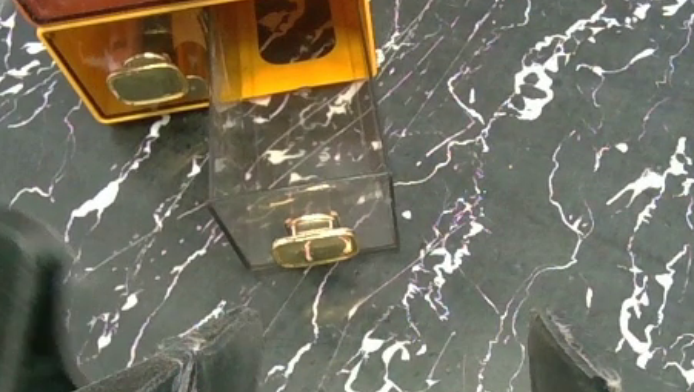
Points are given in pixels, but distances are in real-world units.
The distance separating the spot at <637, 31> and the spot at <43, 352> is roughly 37.8 cm.
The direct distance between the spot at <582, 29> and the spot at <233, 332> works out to 35.1 cm.
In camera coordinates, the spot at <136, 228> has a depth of 37.2 cm.
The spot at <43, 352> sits 15.5 cm from the camera.
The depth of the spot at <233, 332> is 13.2 cm.
